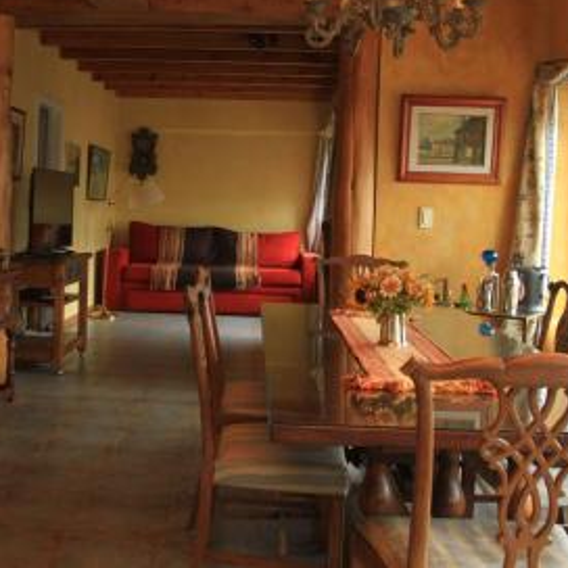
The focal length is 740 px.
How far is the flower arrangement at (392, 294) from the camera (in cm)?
252.3
